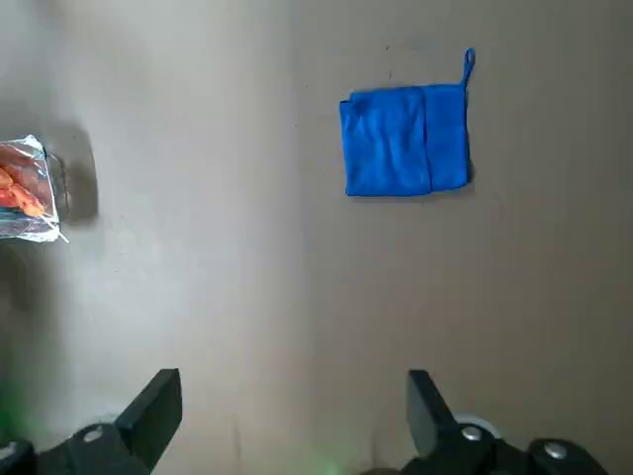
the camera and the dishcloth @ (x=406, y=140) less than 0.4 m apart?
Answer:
Nope.
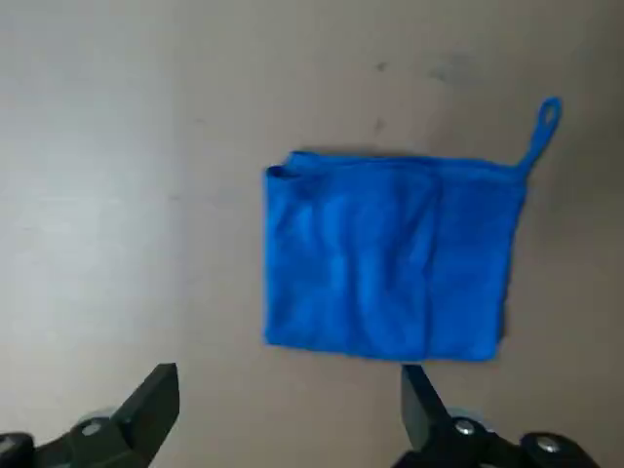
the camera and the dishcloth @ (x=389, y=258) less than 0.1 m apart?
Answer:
Nope.
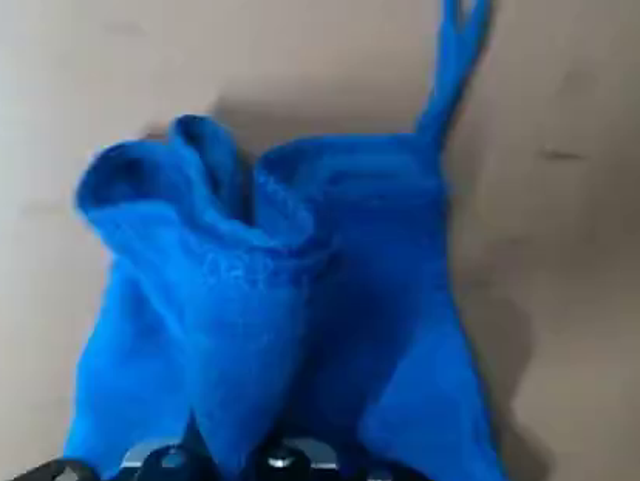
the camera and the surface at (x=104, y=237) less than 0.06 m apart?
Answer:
Nope.
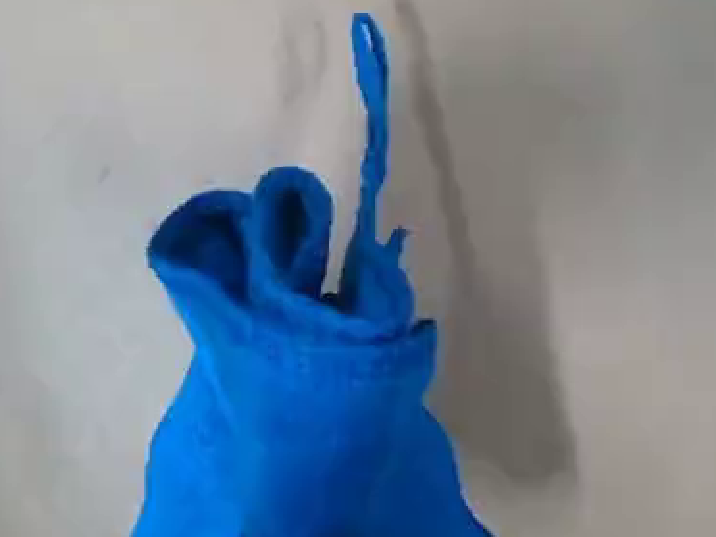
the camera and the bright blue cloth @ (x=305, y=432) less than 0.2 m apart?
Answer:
Yep.
